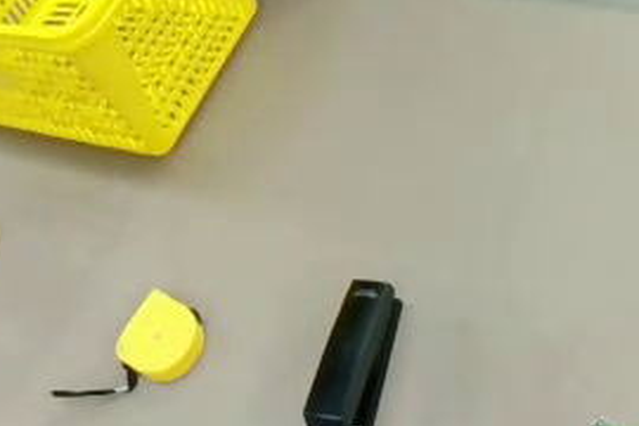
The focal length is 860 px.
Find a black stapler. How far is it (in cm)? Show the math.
Position in the image: (353, 365)
Edge pixels: (321, 362), (385, 378)
Apparent size = sqrt((385 - 321)^2 + (378 - 362)^2) = 66 px
Actual size ≈ 4.2 cm
Distance from the camera = focal length * actual size / apparent size = 860 * 4.2 / 66 = 54.7 cm
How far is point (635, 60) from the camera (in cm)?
67.0
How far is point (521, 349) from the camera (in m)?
0.552
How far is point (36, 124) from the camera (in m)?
0.766
